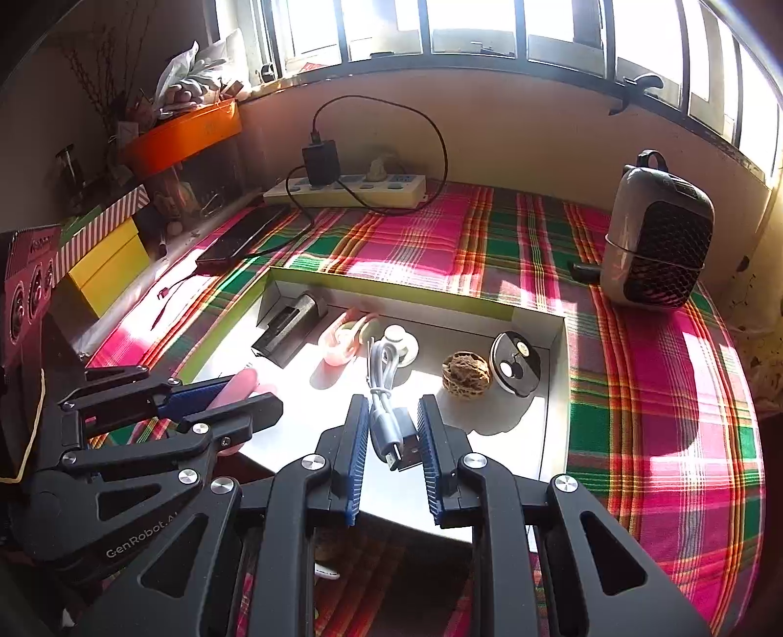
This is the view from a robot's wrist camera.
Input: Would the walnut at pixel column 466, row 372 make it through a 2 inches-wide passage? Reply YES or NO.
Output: YES
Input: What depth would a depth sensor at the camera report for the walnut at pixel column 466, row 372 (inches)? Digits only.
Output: 6.6
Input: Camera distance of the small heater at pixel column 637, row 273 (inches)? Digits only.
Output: 7.4
